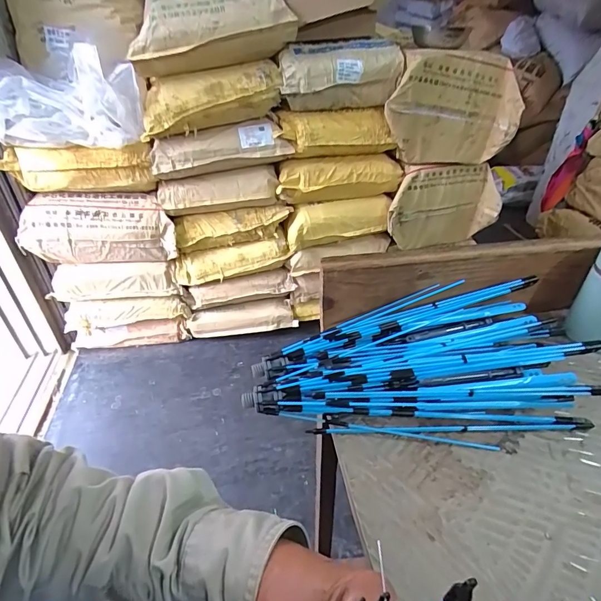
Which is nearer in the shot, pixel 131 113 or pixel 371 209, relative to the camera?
pixel 131 113

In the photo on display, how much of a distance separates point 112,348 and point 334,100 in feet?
3.764

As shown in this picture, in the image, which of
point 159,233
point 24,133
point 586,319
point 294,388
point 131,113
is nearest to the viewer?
point 294,388

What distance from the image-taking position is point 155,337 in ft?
4.849

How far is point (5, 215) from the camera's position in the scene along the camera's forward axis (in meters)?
1.183

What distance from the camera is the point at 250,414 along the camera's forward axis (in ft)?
4.154

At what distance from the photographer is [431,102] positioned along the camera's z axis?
3.897 ft

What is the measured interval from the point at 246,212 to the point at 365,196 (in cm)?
40.8

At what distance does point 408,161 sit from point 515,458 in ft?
3.752

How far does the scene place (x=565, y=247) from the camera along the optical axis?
450 millimetres

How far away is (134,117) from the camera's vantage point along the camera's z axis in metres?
1.168

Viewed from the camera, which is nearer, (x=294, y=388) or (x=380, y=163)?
(x=294, y=388)

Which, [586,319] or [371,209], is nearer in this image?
[586,319]

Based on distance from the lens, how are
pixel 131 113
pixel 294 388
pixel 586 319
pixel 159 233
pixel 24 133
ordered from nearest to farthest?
pixel 294 388, pixel 586 319, pixel 24 133, pixel 131 113, pixel 159 233

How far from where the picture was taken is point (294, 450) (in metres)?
1.158

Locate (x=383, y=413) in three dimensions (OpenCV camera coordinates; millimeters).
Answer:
(77, 105, 367)

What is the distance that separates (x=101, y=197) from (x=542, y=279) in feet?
3.982

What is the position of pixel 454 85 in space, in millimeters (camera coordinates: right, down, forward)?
(455, -633, 1163)

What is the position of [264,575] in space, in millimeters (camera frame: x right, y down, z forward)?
(-20, 154, 221)

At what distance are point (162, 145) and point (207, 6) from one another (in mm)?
369

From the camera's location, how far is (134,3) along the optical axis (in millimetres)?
1139

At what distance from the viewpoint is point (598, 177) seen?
1727mm

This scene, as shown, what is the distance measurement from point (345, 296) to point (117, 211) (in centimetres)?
104.1
